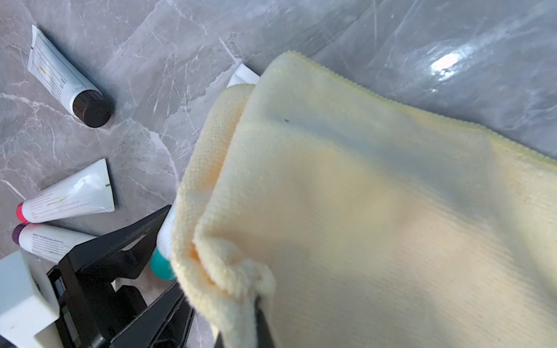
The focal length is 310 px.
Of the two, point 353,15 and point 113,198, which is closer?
point 353,15

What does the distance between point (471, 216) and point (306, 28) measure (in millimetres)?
125

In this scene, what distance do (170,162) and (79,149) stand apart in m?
0.14

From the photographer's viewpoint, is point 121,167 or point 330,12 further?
point 121,167

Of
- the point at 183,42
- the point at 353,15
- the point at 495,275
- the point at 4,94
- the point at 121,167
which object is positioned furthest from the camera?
the point at 4,94

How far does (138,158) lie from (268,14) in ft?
0.55

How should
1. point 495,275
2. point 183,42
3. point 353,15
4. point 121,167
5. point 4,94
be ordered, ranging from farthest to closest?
point 4,94
point 121,167
point 183,42
point 353,15
point 495,275

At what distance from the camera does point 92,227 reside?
1.056ft

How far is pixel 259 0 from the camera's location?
0.19 metres

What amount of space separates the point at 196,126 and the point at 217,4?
0.278 feet

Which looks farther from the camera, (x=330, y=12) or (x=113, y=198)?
(x=113, y=198)

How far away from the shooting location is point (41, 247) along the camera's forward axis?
0.33 metres

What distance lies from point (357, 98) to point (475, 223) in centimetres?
7.3

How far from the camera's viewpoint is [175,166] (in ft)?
0.82

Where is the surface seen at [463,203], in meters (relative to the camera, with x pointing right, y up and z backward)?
(0.082, -0.011, -0.149)

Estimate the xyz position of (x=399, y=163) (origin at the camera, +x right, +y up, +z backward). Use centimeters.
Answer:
(5.5, 0.5, -15.0)

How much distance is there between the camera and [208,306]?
8.5 cm

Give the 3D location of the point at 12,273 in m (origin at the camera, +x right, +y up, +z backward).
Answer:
(-0.135, -0.047, -0.143)

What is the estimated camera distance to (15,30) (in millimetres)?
339

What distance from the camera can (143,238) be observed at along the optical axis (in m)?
0.24

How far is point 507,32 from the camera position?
14.5cm

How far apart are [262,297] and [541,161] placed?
135mm

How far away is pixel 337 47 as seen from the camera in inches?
6.97
